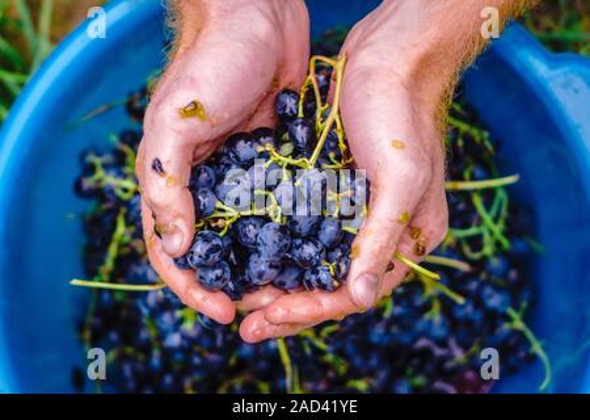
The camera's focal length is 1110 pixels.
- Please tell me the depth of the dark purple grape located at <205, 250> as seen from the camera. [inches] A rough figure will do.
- 17 in.
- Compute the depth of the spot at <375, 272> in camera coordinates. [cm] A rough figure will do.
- 43 cm.
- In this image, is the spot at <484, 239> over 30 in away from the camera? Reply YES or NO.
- NO.
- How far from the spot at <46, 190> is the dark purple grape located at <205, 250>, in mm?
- 150 mm.
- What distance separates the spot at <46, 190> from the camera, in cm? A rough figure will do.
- 55 cm.
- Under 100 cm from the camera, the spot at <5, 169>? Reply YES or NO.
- YES.
